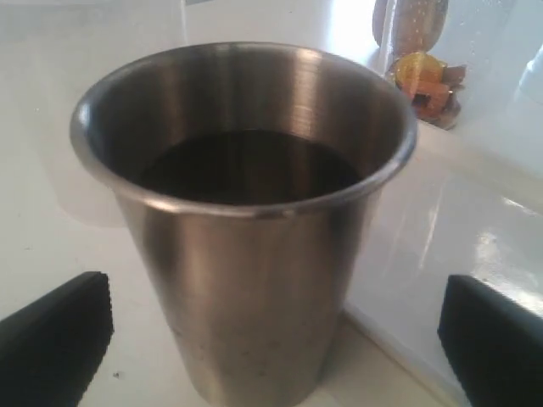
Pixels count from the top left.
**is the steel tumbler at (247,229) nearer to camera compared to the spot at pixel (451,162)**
yes

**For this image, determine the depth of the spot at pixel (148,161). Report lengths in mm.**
137 millimeters

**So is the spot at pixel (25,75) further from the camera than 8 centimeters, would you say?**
yes

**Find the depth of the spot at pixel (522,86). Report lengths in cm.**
41.1 centimeters

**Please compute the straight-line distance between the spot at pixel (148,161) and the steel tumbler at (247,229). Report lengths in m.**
0.069 meters

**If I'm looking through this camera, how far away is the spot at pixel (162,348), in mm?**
177 millimeters

